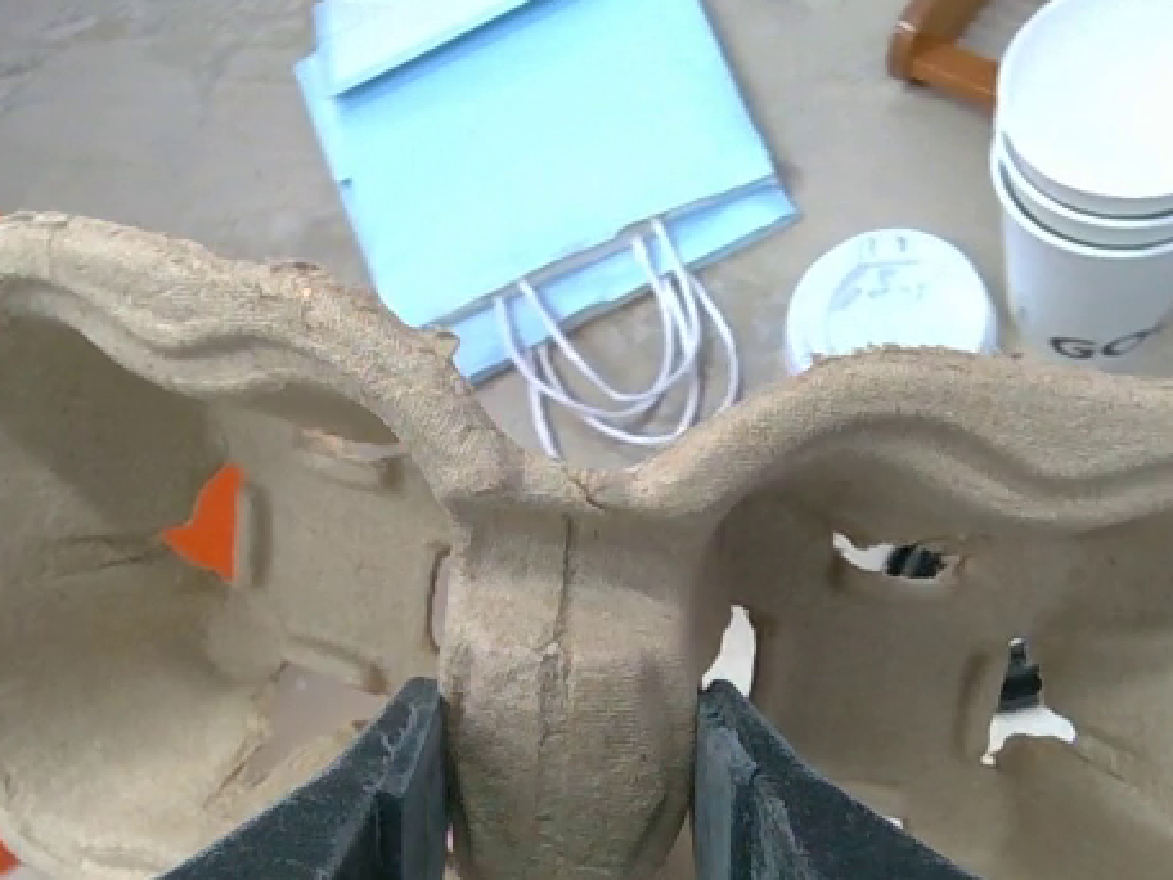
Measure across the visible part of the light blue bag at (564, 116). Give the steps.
Real span ≈ 21.2 cm
Endpoints: (348, 207), (721, 52)
Span in pixels = sqrt((721 - 348)^2 + (207 - 52)^2) = 404 px
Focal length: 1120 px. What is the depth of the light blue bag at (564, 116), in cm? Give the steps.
Distance = focal length * real span / span in pixels = 1120 * 21.2 / 404 = 58.8 cm
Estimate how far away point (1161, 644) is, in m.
0.154
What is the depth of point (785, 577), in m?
0.161
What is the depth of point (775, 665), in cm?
16.8
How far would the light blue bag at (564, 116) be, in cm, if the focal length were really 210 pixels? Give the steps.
Distance = focal length * real span / span in pixels = 210 * 21.2 / 404 = 11.0 cm
